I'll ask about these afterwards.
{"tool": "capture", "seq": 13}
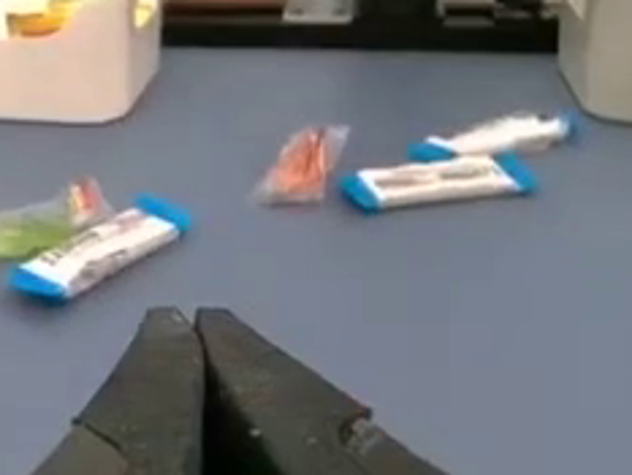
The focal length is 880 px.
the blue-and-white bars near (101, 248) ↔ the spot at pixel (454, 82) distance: 31cm
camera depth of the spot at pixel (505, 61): 64cm
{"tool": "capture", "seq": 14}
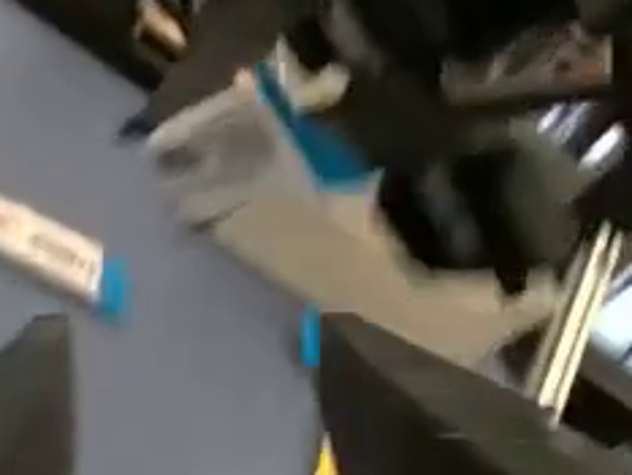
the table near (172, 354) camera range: 37cm
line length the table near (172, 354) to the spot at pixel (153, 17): 30cm
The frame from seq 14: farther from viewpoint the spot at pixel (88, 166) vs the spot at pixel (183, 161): the spot at pixel (88, 166)
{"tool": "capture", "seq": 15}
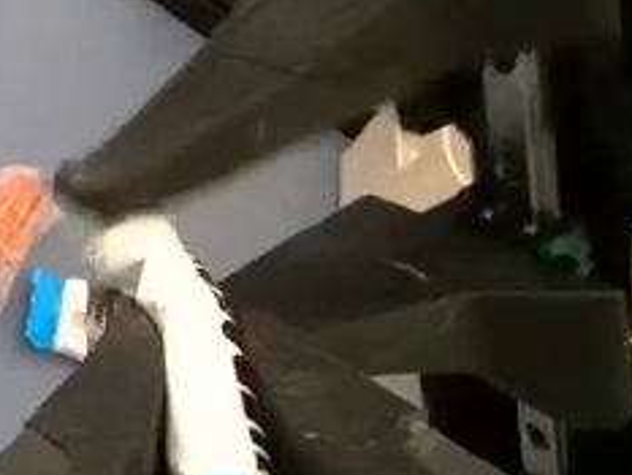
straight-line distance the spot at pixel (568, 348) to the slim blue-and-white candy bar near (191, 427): 8cm
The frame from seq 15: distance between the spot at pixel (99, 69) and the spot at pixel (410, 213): 27cm
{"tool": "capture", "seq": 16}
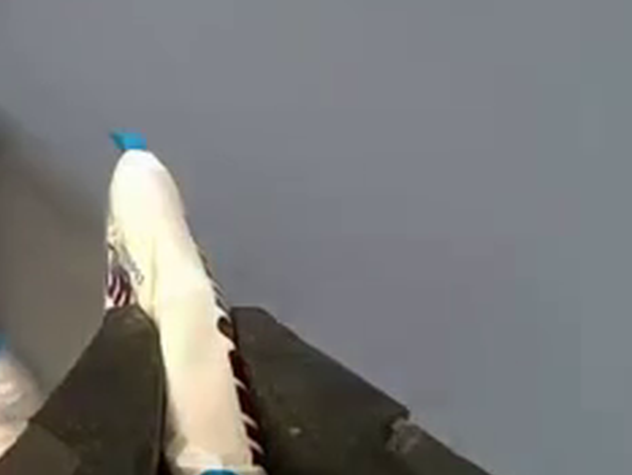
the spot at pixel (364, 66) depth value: 26cm
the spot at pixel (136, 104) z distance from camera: 26cm
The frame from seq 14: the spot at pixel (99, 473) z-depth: 29cm
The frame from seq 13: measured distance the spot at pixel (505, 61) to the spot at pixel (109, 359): 41cm
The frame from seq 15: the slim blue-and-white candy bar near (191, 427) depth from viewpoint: 8cm
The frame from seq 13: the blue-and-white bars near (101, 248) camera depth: 37cm
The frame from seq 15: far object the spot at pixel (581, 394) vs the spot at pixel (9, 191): the spot at pixel (9, 191)
